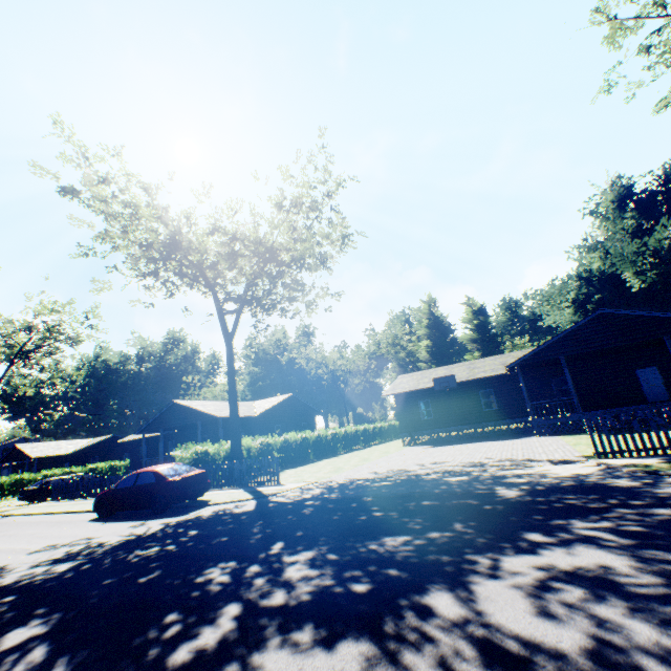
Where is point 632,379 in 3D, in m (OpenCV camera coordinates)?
(20.06, 2.94, 22.64)

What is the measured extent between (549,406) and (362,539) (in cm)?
2383

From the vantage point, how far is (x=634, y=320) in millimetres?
19219

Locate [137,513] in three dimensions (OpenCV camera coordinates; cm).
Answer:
(-785, 706, 1332)

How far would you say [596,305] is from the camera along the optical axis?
35.4 metres

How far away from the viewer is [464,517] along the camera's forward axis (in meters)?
6.58

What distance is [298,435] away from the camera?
90.7ft

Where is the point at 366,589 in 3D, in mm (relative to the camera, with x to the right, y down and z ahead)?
(392, 3221, 4250)

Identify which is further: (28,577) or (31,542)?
(31,542)

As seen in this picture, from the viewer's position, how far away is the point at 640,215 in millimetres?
31906

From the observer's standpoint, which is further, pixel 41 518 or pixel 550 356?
pixel 550 356

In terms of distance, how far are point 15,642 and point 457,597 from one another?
5.51 m

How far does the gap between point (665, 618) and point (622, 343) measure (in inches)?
841

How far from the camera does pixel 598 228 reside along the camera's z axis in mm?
40781

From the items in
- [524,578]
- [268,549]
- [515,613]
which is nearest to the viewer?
[515,613]

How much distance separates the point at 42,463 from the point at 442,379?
65.4 m

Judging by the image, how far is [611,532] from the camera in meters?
4.90

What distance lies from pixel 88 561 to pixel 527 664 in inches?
343

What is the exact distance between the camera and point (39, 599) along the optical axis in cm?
557

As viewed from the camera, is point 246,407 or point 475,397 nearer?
point 475,397

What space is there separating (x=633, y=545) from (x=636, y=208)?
40.0 meters

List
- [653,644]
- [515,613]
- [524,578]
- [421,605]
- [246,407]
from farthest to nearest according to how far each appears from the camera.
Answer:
[246,407]
[524,578]
[421,605]
[515,613]
[653,644]

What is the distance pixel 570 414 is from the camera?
19719mm
